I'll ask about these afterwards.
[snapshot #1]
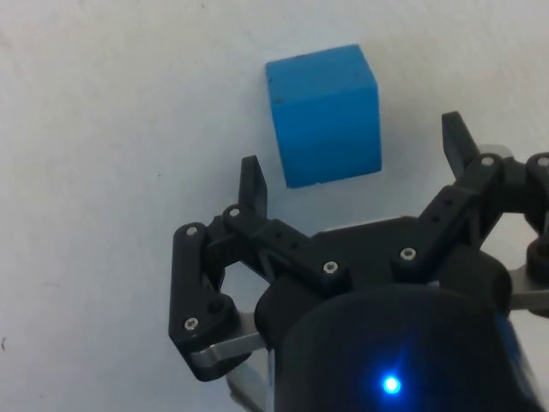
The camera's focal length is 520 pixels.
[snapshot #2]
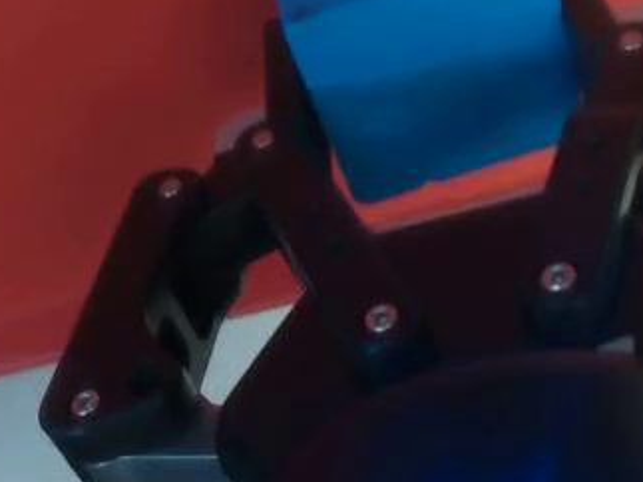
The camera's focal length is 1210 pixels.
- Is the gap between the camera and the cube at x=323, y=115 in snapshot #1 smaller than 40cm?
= Yes.
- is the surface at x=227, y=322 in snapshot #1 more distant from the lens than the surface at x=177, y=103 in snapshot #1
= No.
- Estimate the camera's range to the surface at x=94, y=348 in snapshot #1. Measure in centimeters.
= 39.4
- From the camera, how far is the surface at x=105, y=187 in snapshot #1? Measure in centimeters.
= 30.7
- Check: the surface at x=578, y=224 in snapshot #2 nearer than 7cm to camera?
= No.
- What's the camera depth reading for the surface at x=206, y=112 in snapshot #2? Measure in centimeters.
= 30.1
